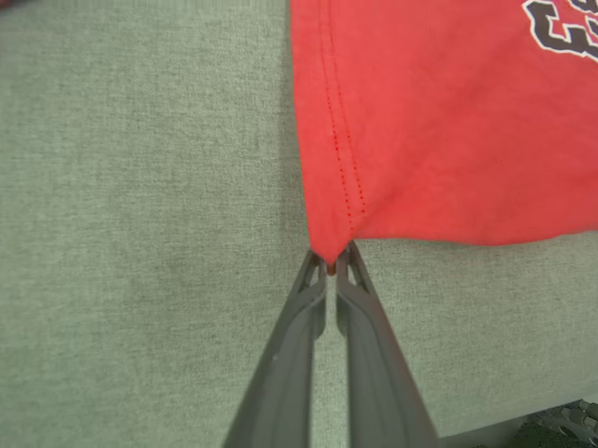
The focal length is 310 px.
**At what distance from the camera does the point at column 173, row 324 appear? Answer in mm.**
About 116 mm

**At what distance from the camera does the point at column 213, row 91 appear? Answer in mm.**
About 123 mm

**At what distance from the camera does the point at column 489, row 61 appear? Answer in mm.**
About 144 mm

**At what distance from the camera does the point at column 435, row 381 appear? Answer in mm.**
About 134 mm

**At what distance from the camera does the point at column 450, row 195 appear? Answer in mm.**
About 133 mm

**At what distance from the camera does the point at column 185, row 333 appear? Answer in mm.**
About 117 mm

